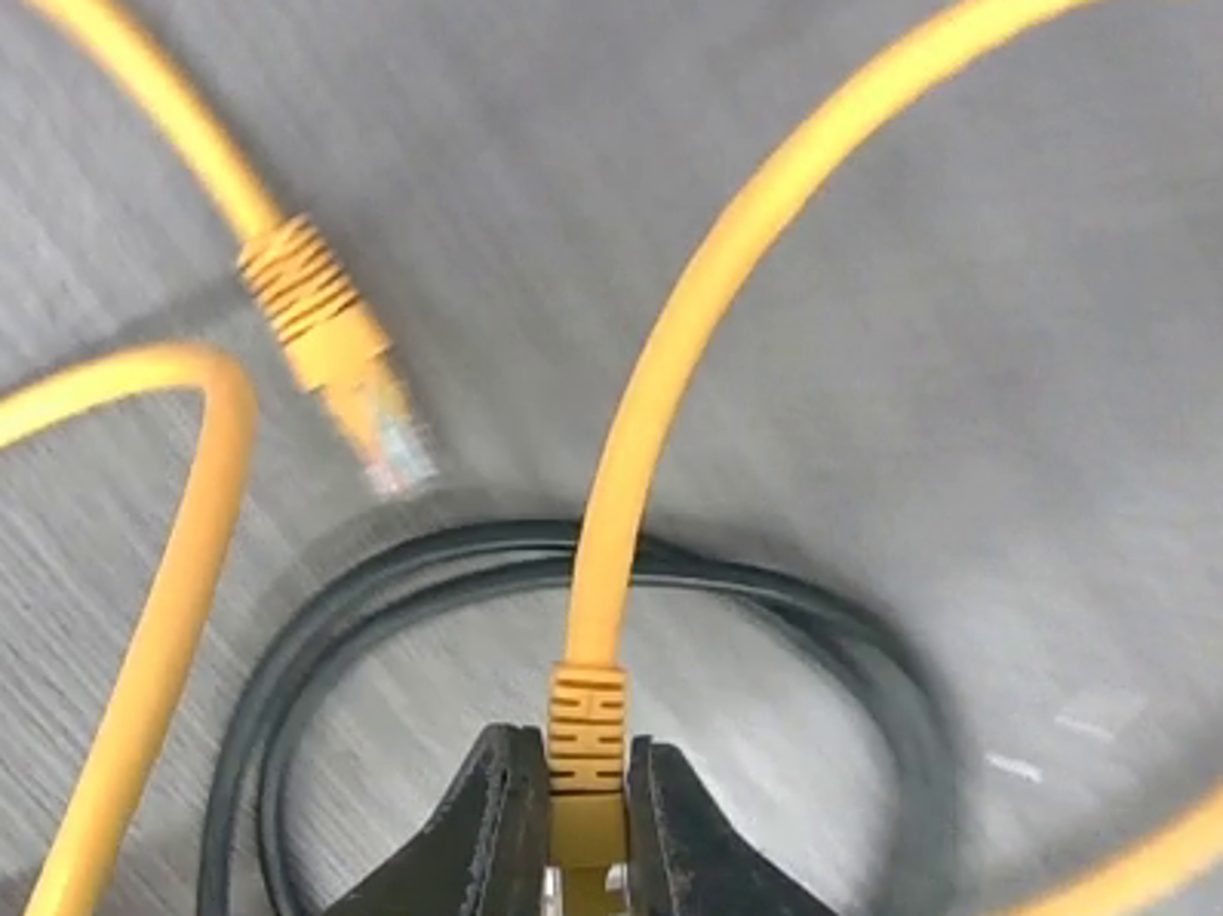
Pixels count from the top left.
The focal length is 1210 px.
The yellow plug at <324, 327> has a width of 1.4 centimetres.
The longest measurement of the yellow plug at <324, 327> is around 4.3 centimetres.
Along the camera's viewing axis, the yellow plug at <324, 327> is 17.9 centimetres out.
